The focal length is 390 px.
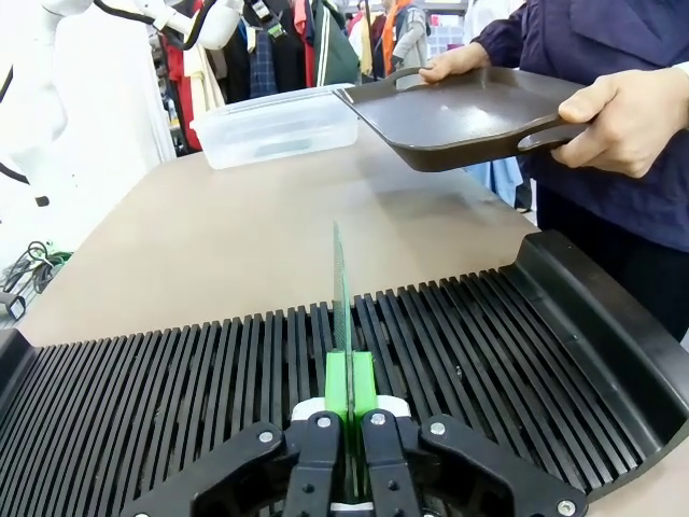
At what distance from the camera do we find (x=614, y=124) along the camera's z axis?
0.729 feet

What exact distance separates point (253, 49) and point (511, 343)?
71.17 inches

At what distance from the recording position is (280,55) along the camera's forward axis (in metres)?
1.59

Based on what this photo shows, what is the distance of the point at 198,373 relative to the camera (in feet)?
0.74

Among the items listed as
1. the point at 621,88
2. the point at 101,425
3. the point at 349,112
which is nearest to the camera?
the point at 101,425

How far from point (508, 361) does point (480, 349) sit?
0.061 ft

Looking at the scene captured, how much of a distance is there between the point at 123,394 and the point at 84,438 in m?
0.04

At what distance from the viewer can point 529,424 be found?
6.52 inches

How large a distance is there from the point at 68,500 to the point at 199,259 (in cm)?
29.3

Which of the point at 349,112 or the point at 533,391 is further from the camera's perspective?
the point at 349,112

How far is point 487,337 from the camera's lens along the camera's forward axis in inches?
8.76

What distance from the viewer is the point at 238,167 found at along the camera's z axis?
2.308 feet

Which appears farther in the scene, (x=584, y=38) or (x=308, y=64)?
(x=308, y=64)

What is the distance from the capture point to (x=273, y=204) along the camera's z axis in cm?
51.2

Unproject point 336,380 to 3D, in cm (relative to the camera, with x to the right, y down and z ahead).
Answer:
(-0.3, 3.9, 12.8)

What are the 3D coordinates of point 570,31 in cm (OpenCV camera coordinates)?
(26.8, -28.0, 34.9)

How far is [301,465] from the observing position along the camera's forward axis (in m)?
0.09

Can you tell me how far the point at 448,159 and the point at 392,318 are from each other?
0.15 m

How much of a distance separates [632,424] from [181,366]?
266 millimetres

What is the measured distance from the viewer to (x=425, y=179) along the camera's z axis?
522 mm

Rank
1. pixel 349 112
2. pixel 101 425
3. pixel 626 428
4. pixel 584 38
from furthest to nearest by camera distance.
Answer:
pixel 349 112, pixel 584 38, pixel 101 425, pixel 626 428

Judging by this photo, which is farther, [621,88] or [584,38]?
[584,38]

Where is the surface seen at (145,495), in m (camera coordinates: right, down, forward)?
(-0.048, 0.055, 0.073)
